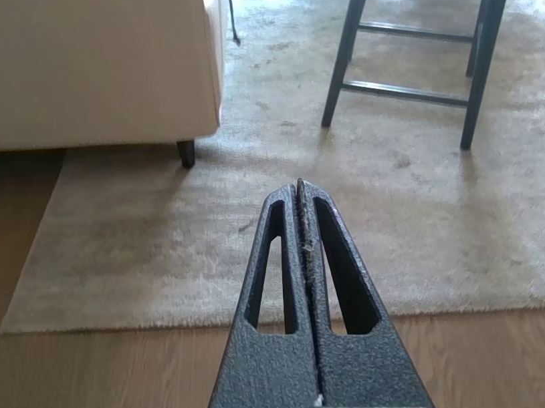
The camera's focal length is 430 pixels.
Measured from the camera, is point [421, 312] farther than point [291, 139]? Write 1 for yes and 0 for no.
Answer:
0
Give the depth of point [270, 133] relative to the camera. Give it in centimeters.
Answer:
~120.3 centimeters
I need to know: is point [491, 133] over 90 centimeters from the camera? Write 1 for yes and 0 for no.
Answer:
1
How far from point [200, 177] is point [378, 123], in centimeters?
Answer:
~52.4 centimeters
